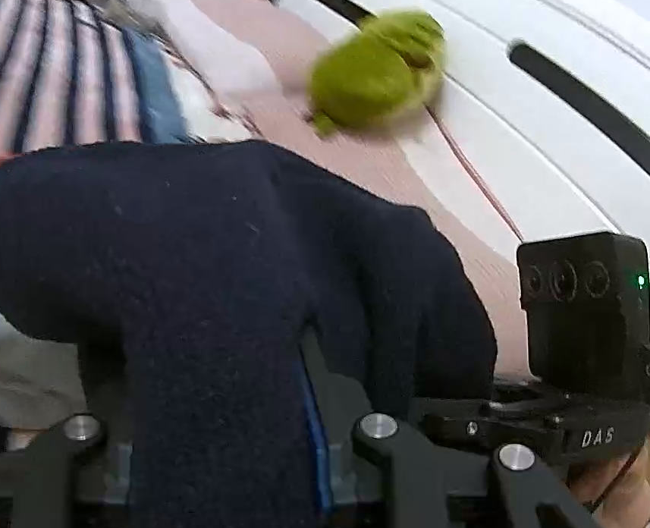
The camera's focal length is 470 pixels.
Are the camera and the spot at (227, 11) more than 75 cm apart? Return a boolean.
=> True
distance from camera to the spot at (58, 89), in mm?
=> It's 666 mm away.
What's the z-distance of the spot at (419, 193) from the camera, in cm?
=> Approximately 79.6 cm.
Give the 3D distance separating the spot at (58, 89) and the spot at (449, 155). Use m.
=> My estimate is 0.771 m.
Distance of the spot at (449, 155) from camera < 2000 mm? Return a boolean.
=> True
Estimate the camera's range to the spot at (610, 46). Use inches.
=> Depth: 27.7 in.
